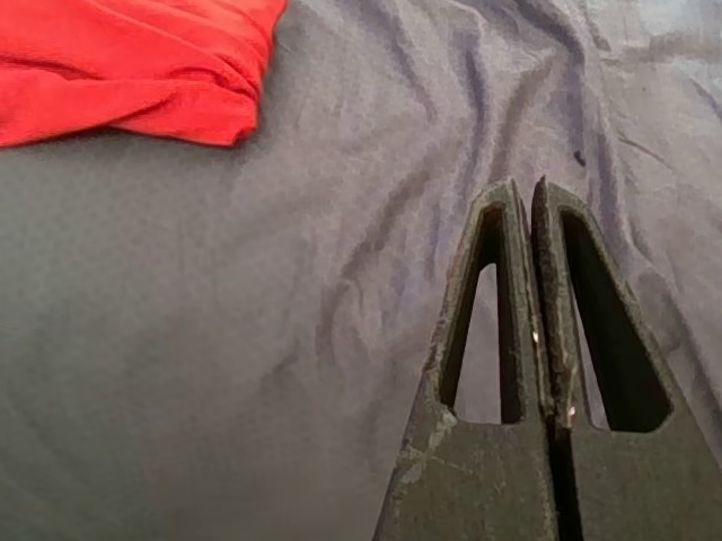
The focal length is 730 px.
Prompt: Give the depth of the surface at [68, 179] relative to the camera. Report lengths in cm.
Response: about 37.1 cm

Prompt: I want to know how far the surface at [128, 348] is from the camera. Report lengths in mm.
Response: about 333 mm

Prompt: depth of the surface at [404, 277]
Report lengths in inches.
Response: about 12.3 in

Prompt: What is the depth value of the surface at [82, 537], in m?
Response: about 0.329 m

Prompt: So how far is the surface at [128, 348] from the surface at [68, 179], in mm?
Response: about 95 mm

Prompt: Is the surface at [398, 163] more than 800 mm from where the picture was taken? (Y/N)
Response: N

